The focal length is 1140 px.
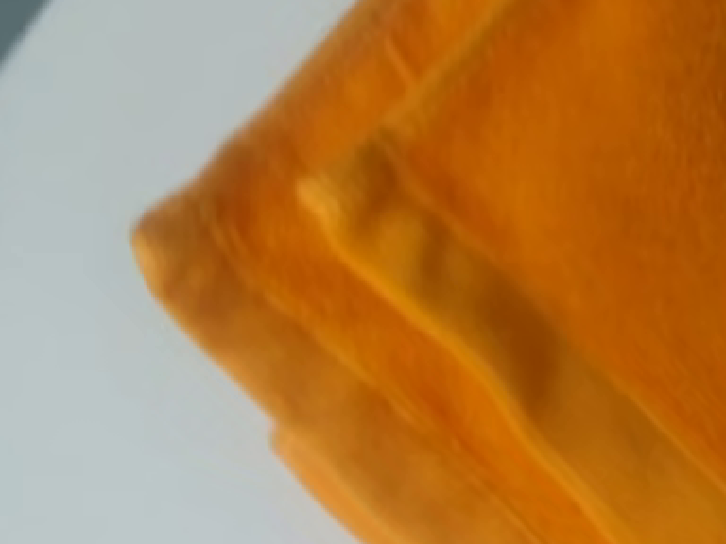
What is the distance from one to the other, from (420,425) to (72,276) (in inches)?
3.59

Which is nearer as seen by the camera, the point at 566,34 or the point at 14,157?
the point at 566,34

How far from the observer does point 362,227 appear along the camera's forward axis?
0.220m

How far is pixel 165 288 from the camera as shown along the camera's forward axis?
0.240 m

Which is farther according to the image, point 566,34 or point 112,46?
point 112,46

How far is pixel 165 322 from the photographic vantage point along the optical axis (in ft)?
0.808

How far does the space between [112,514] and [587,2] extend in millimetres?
141

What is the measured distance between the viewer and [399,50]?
226mm

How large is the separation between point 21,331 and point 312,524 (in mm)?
84

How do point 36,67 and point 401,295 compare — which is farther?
point 36,67

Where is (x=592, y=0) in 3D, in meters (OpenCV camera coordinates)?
(0.042, -0.050, 0.213)

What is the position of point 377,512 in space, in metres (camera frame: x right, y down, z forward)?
(0.003, 0.046, 0.218)

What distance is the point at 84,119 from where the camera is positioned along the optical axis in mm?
265

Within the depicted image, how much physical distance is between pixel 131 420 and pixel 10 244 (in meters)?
0.053

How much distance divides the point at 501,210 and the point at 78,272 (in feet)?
0.326

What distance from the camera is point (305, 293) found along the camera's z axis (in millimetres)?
227

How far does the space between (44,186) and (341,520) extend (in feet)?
0.348

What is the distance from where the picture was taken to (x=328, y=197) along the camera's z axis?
0.728 feet

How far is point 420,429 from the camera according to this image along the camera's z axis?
215mm

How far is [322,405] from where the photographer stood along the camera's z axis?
0.733 ft

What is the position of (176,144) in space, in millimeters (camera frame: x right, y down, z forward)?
(-41, -28, 254)
